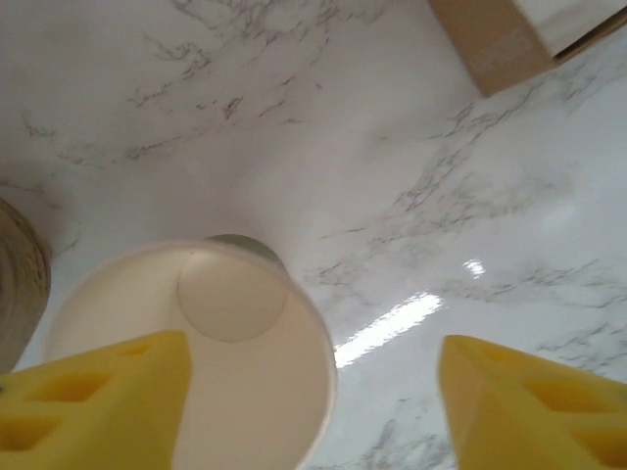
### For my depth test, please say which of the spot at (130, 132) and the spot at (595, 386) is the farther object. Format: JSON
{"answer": "spot at (130, 132)"}

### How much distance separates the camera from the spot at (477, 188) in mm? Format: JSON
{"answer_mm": 226}

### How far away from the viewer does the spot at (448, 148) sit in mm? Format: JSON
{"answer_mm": 221}

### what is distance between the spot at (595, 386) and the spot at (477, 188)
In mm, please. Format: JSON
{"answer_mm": 176}

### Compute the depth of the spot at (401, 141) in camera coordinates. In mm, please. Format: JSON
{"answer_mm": 219}

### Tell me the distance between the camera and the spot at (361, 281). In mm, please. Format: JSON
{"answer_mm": 228}

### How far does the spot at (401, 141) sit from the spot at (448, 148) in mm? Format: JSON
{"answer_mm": 28}

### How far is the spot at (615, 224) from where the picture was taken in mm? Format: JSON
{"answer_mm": 237}

